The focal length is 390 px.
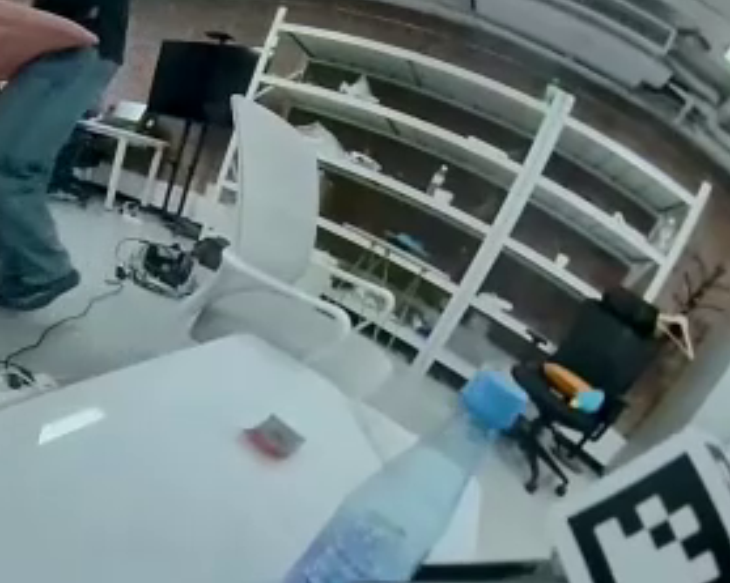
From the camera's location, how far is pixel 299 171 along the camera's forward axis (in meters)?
1.06

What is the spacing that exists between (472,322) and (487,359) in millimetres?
303

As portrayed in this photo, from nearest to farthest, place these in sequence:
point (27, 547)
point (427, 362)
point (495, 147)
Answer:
point (27, 547) → point (427, 362) → point (495, 147)

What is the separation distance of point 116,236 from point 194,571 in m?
2.86

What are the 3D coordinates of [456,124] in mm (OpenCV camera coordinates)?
(731, -1294, 3284)

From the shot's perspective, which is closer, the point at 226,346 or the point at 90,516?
the point at 90,516

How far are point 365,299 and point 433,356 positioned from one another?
625mm

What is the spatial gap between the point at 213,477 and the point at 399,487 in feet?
0.72

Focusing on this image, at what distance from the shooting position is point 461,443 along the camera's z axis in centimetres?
20.1

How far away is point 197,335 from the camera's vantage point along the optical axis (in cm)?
84.1

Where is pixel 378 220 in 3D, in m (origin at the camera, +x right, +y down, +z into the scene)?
(0.106, -0.545, 3.298)

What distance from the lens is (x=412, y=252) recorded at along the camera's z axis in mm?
2886

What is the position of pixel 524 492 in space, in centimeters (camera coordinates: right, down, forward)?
(87.7, 95.4, 191.0)

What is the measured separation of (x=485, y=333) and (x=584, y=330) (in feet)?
3.18

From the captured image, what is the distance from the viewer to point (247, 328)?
0.84 m

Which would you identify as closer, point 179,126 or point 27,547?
point 27,547

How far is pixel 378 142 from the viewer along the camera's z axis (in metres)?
3.37

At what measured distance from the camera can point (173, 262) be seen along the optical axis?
7.043ft

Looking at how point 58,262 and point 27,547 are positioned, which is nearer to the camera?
point 27,547

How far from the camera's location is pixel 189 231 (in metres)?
3.44

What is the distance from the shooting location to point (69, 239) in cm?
208.8

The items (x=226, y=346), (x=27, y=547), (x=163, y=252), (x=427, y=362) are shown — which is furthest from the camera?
(x=427, y=362)

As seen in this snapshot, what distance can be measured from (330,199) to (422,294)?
3.350 ft
